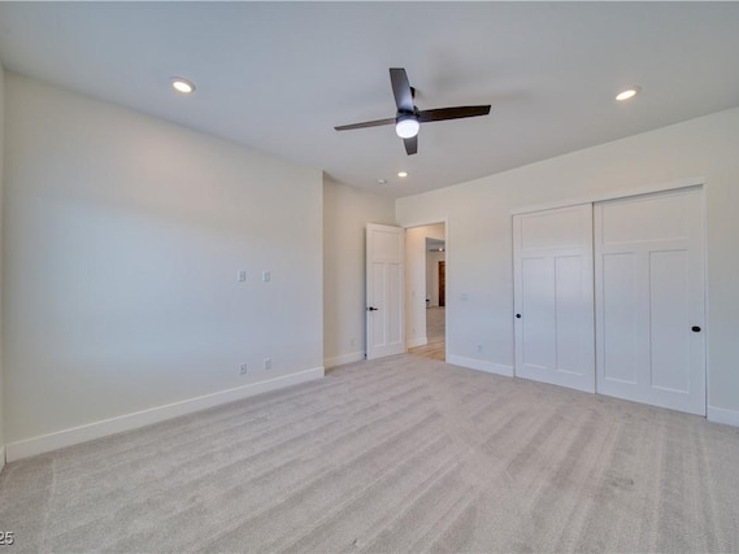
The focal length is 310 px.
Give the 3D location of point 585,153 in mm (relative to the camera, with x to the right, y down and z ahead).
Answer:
(2532, -1455, 3772)

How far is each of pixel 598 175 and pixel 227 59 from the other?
13.0 ft

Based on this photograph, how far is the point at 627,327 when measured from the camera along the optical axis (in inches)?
139

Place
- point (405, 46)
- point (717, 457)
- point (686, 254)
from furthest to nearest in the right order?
point (686, 254)
point (717, 457)
point (405, 46)

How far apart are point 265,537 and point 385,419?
1.51 metres

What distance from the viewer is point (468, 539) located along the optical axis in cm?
163

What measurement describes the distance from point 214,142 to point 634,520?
4.47m

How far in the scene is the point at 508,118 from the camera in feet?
9.83

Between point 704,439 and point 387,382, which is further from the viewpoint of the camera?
point 387,382

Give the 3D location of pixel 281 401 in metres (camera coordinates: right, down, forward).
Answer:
(-0.98, 1.37, 3.34)

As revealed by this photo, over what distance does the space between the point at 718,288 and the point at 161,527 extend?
476 centimetres

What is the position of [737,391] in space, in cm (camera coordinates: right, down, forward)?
(331, 103, 295)

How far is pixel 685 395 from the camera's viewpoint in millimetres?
3214

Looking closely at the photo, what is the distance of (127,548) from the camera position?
1504 millimetres

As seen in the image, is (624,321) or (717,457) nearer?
(717,457)

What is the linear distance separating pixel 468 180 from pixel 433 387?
310 centimetres

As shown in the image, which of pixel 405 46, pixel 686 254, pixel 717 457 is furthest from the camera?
pixel 686 254

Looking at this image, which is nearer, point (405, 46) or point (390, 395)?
point (405, 46)

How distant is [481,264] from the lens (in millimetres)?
4749

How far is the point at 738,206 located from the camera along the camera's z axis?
2938 mm

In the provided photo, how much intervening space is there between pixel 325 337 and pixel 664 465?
12.1 ft

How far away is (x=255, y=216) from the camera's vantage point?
361cm

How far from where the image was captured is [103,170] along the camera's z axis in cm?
256
